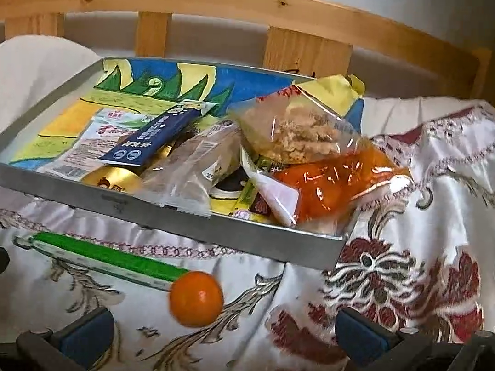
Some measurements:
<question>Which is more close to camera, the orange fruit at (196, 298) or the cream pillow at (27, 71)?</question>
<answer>The orange fruit.</answer>
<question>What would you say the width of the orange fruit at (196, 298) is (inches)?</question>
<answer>1.3 inches.</answer>
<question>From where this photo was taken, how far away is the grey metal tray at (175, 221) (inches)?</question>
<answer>9.5 inches.</answer>
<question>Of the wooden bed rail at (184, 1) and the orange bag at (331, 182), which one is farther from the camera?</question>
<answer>The wooden bed rail.</answer>
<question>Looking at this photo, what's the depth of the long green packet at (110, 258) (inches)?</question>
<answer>9.2 inches.</answer>
